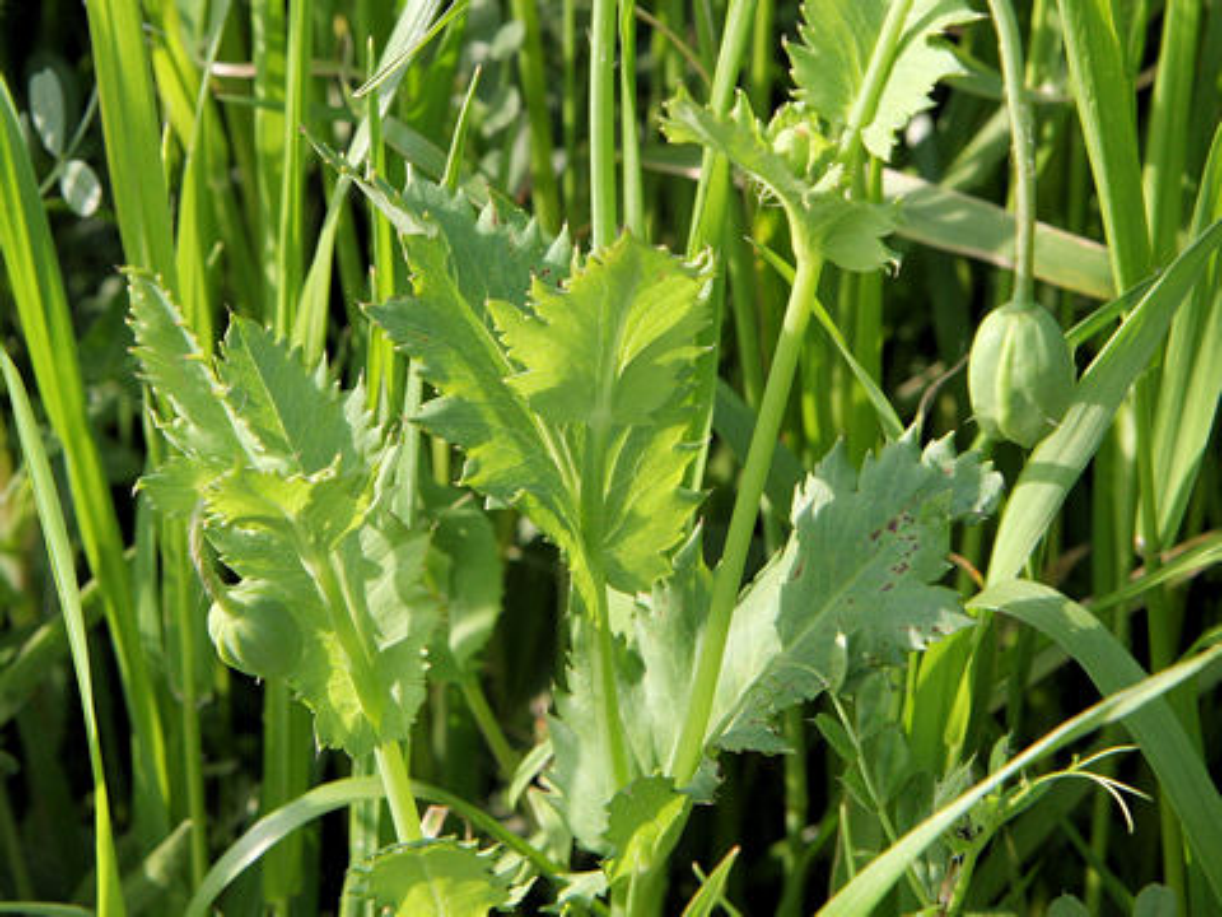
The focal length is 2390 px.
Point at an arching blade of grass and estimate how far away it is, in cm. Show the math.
Position in the image: (994, 235)
Opposite edges: (884, 192), (1111, 278)
Size in pixels = √((1111 − 884)² + (278 − 192)²) = 243 px
Actual size ≈ 4.5 cm
Distance from the camera = focal length × actual size ÷ size in pixels = 2390 × 4.5 ÷ 243 = 44.3 cm
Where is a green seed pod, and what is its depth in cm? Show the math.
Position in the image: (1019, 373)
Opposite edges: (1019, 444), (1022, 304)
Size in pixels = √((1022 − 1019)² + (444 − 304)²) = 140 px
Actual size ≈ 2.0 cm
Distance from the camera = focal length × actual size ÷ size in pixels = 2390 × 2.0 ÷ 140 = 34.1 cm
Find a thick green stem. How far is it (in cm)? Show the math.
Position in the image: (747, 515)
Opposite edges: (681, 780), (808, 245)
Size in pixels = √((808 − 681)² + (780 − 245)²) = 550 px
Actual size ≈ 7.9 cm
Distance from the camera = focal length × actual size ÷ size in pixels = 2390 × 7.9 ÷ 550 = 34.3 cm
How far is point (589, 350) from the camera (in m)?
0.33
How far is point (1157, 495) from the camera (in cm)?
41.9
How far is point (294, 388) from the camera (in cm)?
36.3
